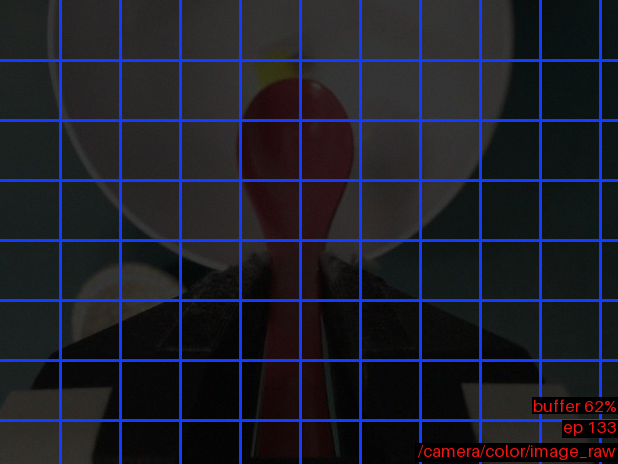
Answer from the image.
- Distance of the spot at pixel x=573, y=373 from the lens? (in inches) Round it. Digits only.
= 11
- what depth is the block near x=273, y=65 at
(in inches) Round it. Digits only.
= 9
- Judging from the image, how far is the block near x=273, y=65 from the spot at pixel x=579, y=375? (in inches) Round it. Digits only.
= 8
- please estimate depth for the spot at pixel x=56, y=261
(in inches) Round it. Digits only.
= 12
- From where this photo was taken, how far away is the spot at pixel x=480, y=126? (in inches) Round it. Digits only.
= 8
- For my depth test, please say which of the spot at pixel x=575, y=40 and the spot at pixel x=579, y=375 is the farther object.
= spot at pixel x=579, y=375
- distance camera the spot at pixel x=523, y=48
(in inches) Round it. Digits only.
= 10
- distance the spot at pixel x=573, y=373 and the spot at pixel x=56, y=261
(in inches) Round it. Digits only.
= 10
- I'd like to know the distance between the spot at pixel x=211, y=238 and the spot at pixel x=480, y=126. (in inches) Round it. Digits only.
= 4
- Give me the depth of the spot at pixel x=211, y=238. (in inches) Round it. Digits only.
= 9
